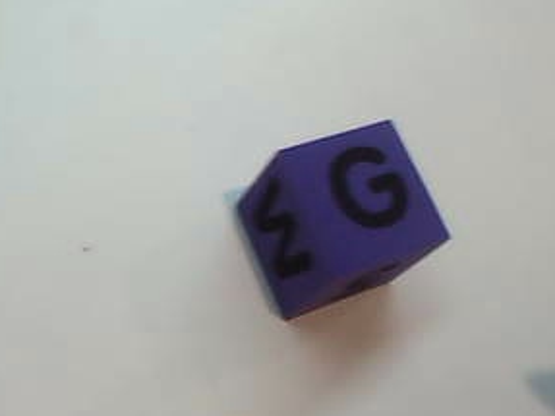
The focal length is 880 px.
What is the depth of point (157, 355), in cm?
31.4
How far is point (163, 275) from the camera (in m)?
0.328
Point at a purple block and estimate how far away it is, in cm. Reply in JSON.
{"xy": [341, 213], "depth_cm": 30.5}
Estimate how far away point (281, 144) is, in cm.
37.1
